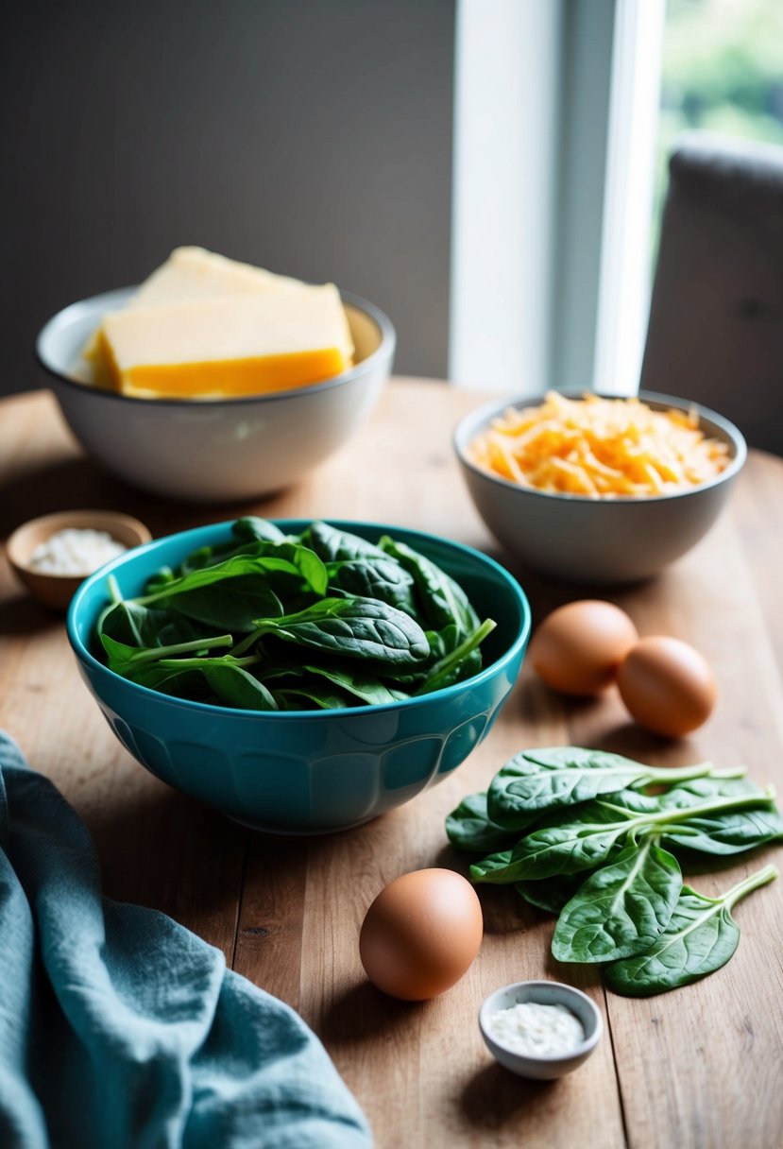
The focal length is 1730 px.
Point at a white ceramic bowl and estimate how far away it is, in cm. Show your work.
Pixel: (214, 425)
Edges: (63, 411), (366, 415)
Apparent span = √((366 - 63)² + (415 - 411)²) = 303 px
True span ≈ 17.2 cm
Distance = focal length · true span / apparent span = 1730 · 17.2 / 303 = 98.2 cm
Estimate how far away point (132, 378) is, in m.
0.96
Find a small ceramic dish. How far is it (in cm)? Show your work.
Pixel: (542, 999)
Edges: (479, 1022), (602, 1032)
Apparent span = √((602 - 479)² + (1032 - 1022)²) = 123 px
True span ≈ 4.5 cm
Distance = focal length · true span / apparent span = 1730 · 4.5 / 123 = 63.3 cm
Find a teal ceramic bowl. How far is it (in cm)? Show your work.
Pixel: (305, 744)
Edges: (106, 716), (505, 695)
Apparent span = √((505 - 106)² + (716 - 695)²) = 400 px
True span ≈ 16.0 cm
Distance = focal length · true span / apparent span = 1730 · 16.0 / 400 = 69.2 cm
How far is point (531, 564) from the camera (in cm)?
92.6
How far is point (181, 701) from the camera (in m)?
0.67
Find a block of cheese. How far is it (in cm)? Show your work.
Pixel: (228, 344)
Edges: (101, 355), (349, 333)
Apparent span = √((349 - 101)² + (355 - 333)²) = 249 px
True span ≈ 14.1 cm
Distance = focal length · true span / apparent span = 1730 · 14.1 / 249 = 98.0 cm
